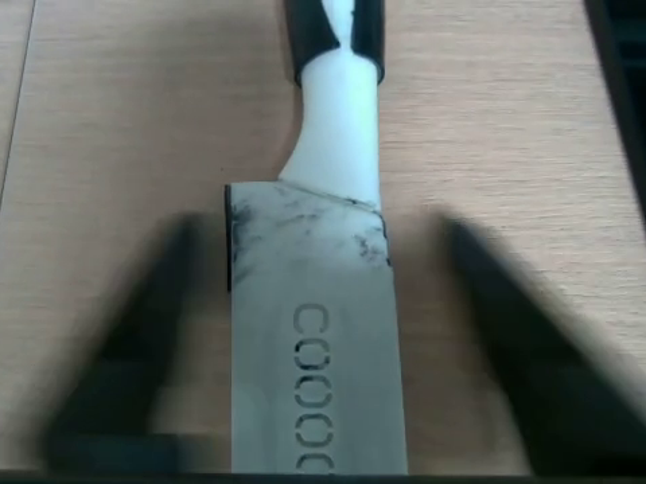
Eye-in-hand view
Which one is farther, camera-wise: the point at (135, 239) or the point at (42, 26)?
the point at (42, 26)
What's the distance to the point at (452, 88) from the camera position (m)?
0.16 metres
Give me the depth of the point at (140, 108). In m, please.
0.15 metres
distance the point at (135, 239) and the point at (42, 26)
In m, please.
0.10 metres
